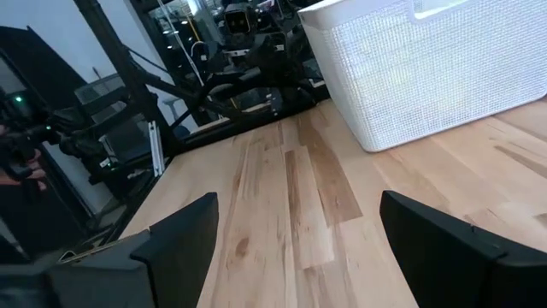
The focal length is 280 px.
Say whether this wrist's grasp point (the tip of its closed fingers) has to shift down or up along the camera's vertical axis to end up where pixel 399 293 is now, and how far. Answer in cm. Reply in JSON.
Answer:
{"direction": "down", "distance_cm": 9.8}

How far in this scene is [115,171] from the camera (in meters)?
0.827

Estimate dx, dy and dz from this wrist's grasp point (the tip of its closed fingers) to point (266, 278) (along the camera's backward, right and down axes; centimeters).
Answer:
(-18.7, -2.4, 11.4)

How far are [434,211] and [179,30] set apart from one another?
4.124 metres

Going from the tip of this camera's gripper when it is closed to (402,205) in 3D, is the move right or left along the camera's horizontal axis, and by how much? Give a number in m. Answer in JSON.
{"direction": "right", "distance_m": 0.030}

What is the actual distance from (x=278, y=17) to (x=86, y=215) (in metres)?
2.945

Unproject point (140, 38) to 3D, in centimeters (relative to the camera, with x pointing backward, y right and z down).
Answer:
(-343.3, -172.3, -146.0)

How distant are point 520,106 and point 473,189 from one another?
194 millimetres

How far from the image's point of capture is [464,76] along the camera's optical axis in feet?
1.184

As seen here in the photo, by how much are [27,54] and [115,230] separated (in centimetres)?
280.0

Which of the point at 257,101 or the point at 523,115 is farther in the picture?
the point at 257,101

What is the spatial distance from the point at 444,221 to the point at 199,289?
76 millimetres

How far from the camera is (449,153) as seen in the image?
14.19 inches

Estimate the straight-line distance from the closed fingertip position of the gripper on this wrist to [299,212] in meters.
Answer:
0.268

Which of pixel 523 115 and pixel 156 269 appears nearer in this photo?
pixel 156 269

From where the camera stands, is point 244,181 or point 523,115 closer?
point 523,115

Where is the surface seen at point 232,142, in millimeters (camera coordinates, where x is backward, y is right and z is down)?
(-701, -117, -32)

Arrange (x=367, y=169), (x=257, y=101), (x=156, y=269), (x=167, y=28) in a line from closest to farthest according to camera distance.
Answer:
(x=156, y=269), (x=367, y=169), (x=257, y=101), (x=167, y=28)

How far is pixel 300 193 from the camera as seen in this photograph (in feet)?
1.331

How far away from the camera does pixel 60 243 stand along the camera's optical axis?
257.7 cm

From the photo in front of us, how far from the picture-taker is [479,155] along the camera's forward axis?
0.337 m

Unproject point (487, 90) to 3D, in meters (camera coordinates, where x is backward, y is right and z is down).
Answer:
(-0.373, 0.284, -0.088)

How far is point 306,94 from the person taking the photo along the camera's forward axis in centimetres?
72.1

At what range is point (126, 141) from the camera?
252.1cm

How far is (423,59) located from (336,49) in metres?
0.112

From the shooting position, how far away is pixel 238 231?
38.3cm

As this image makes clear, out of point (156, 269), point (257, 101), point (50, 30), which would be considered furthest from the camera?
point (50, 30)
